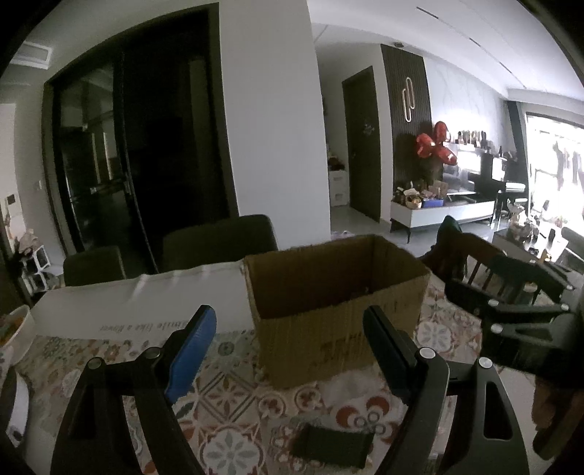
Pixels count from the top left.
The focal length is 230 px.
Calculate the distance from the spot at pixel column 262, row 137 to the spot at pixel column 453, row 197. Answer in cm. 258.2
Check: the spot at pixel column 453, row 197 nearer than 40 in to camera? no
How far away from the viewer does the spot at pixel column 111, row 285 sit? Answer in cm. 57.4
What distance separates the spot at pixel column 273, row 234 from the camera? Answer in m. 0.706
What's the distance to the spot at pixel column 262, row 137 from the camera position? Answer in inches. 47.2
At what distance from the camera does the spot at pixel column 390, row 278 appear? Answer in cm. 34.6
